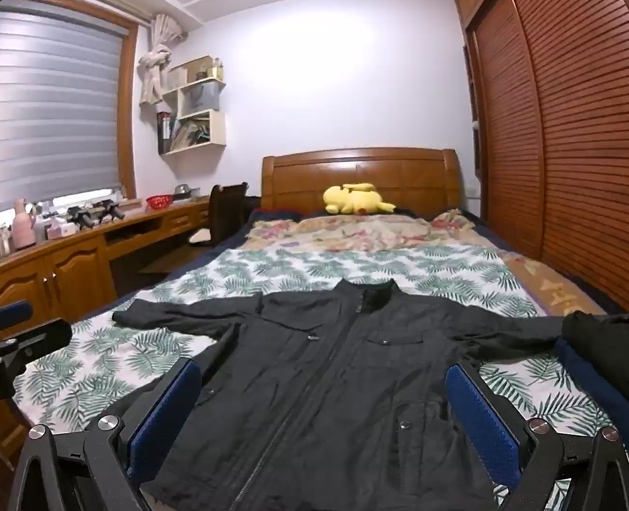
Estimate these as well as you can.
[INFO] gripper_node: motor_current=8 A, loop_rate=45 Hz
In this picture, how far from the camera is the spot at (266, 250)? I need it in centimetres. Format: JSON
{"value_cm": 137}
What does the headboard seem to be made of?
It seems to be made of polished brown wood.
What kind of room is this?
It looks like a bedroom in someone's home.
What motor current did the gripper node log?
8 A
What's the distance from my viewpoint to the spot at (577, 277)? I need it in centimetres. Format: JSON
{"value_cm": 62}
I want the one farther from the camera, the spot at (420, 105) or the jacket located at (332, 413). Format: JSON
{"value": "spot at (420, 105)"}
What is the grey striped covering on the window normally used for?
Blocking light and giving privacy
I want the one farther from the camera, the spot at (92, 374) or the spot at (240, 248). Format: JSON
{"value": "spot at (240, 248)"}
